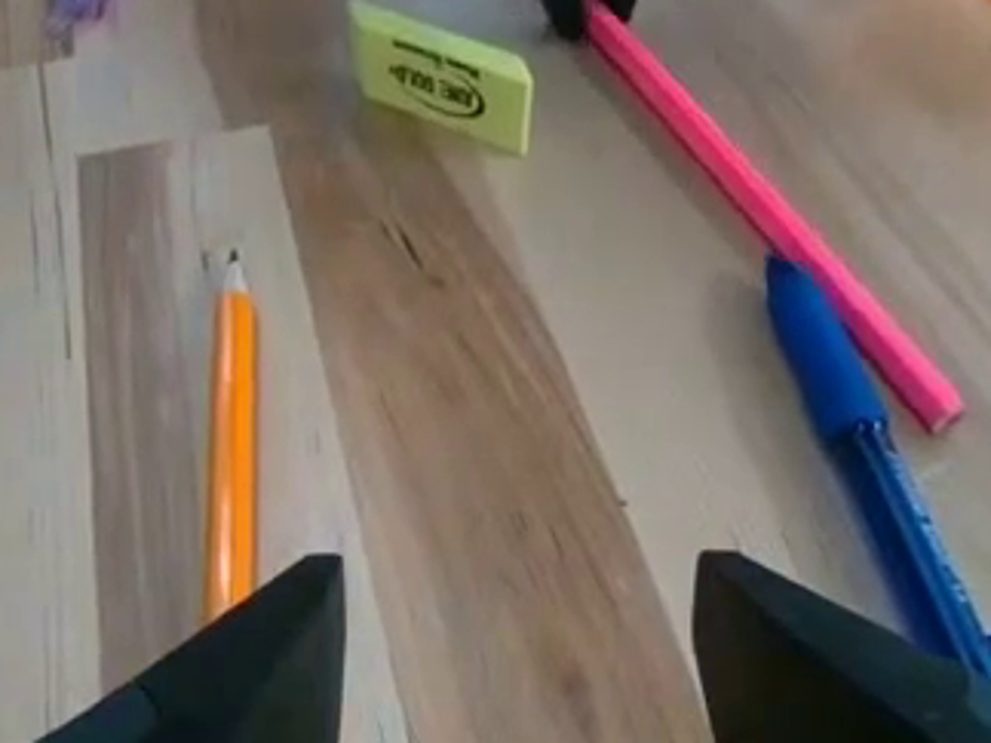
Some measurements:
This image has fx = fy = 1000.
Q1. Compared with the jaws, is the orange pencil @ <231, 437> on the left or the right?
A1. Left, that's it.

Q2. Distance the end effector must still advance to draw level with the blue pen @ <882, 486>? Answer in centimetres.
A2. 5.5 centimetres more.

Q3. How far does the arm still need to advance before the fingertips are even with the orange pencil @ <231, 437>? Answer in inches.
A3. Around 2.6 inches to go.

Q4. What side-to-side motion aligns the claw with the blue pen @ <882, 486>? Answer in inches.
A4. About 2.5 inches right, I think.

